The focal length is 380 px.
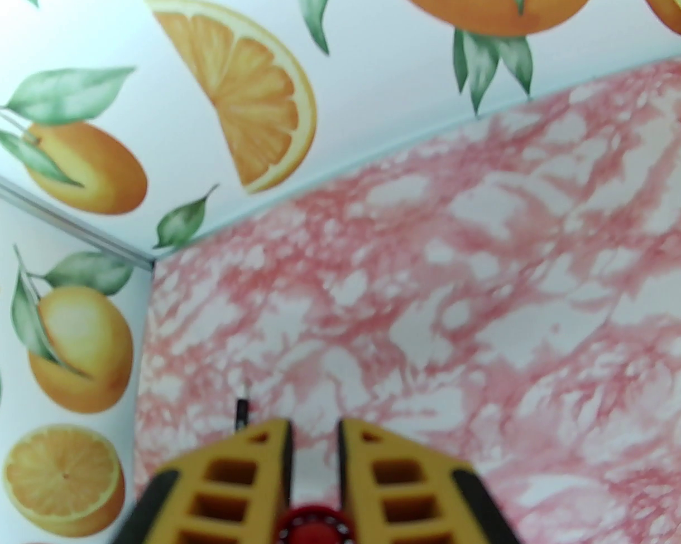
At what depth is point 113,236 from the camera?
713 millimetres

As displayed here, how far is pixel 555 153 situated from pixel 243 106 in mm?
380

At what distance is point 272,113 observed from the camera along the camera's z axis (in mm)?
445

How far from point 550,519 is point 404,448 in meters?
0.295

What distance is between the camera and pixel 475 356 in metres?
0.330

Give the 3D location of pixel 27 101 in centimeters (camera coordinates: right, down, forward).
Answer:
(-46.6, -25.0, 34.8)

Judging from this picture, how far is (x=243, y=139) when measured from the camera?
19.05 inches

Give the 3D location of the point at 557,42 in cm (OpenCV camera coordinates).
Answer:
(26.2, -26.2, 30.8)

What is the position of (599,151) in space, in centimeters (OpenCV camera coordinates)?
(28.4, -12.4, 30.8)

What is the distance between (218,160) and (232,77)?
0.161 m

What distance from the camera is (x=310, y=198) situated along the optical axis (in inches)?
21.09

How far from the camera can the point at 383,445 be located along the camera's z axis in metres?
0.075

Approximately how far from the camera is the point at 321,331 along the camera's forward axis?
44.3 centimetres

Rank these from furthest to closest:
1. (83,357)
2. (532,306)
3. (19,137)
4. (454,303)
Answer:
(83,357), (19,137), (454,303), (532,306)

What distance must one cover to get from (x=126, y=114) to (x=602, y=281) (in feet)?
1.973

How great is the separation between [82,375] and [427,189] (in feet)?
2.410

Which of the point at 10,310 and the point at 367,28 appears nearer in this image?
the point at 367,28

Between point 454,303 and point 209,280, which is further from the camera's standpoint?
point 209,280

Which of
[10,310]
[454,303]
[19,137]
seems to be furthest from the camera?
[10,310]

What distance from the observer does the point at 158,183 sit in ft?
1.853

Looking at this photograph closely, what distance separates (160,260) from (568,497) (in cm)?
83.1

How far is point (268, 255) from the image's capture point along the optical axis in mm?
547

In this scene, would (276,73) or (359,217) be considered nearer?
(276,73)
